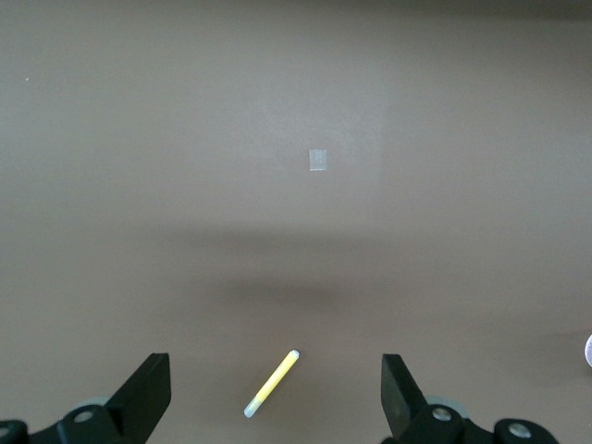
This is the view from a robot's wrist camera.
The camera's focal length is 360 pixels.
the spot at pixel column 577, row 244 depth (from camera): 54.0 centimetres
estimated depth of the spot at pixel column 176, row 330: 55.3 centimetres
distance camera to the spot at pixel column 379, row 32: 49.4 centimetres
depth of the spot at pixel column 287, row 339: 55.6 centimetres
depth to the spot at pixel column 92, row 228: 52.9 centimetres
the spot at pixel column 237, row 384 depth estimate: 56.6 centimetres
